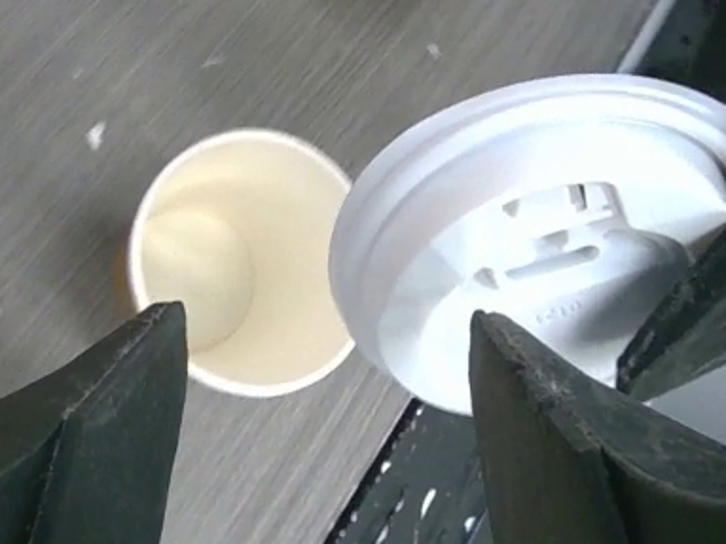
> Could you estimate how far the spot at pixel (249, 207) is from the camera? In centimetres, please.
32.9cm.
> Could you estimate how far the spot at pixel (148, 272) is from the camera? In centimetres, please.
33.9cm.
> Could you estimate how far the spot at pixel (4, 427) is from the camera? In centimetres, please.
8.8cm.
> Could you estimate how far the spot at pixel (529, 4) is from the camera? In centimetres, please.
46.8cm.
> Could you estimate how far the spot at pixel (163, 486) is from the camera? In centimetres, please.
13.1cm.
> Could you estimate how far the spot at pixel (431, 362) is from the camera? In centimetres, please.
17.5cm.
